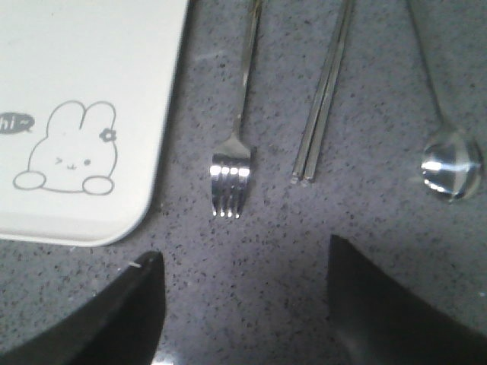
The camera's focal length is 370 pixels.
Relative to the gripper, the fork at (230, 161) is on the left.
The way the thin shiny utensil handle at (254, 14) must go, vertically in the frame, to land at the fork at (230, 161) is down.
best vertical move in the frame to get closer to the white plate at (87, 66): up
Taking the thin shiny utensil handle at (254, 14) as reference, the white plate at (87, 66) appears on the left side in the photo.
